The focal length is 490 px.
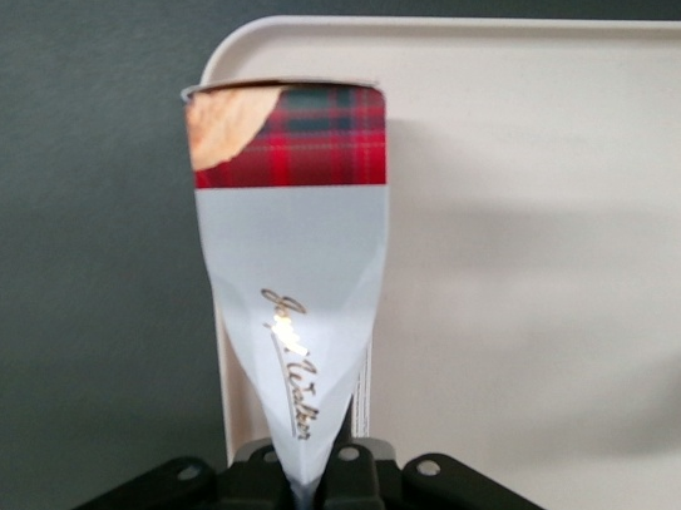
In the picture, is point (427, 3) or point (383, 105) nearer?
point (383, 105)

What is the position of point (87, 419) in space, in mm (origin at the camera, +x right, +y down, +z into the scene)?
(-115, 75, 223)

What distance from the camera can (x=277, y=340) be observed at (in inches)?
4.20

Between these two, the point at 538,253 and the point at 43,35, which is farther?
the point at 538,253

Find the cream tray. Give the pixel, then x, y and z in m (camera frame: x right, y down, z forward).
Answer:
[552,261], at (0.100, 0.003, 0.225)

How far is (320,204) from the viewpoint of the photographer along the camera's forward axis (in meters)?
0.10

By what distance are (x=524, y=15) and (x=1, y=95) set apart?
21.4 cm

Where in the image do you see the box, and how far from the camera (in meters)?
(287, 273), 0.105 meters

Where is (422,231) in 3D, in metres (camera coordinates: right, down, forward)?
(0.037, -0.011, 0.217)

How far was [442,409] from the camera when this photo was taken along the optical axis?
0.24 meters

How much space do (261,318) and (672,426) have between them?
25.2 cm

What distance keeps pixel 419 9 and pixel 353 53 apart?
33 mm

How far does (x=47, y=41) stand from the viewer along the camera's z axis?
189 millimetres

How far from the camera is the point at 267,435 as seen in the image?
23.2cm

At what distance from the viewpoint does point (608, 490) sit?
10.02 inches

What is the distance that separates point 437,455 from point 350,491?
24 millimetres

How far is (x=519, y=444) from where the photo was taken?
0.24 metres

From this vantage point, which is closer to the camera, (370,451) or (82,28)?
(370,451)

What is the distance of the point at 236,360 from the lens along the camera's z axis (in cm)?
22.1
